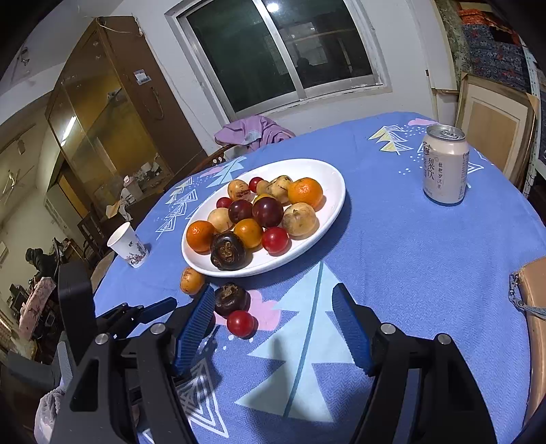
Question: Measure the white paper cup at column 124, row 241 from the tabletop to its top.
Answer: approximately 3.1 inches

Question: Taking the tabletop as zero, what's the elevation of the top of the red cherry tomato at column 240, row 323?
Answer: approximately 0.9 inches

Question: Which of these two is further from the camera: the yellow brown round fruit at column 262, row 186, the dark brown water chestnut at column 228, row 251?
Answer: the yellow brown round fruit

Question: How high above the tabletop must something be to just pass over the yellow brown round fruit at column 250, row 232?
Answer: approximately 1.7 inches

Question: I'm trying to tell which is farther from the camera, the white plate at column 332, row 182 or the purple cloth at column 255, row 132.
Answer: the purple cloth

